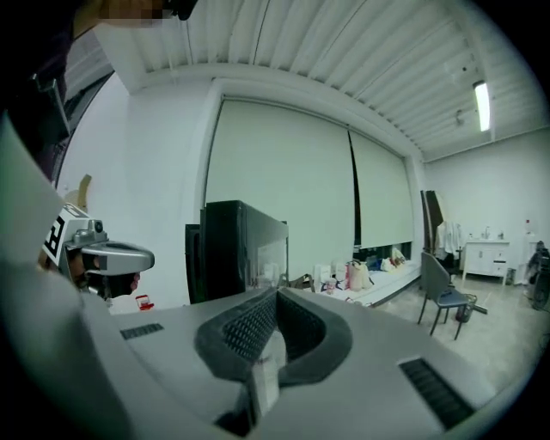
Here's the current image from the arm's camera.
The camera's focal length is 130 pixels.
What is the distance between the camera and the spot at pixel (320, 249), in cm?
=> Roughly 140.2 cm.
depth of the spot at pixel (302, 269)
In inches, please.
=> Roughly 52.2 in.
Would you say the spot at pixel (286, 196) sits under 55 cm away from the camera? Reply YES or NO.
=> NO.
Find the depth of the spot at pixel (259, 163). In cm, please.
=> Roughly 123.4 cm.
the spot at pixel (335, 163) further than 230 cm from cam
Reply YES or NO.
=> NO.
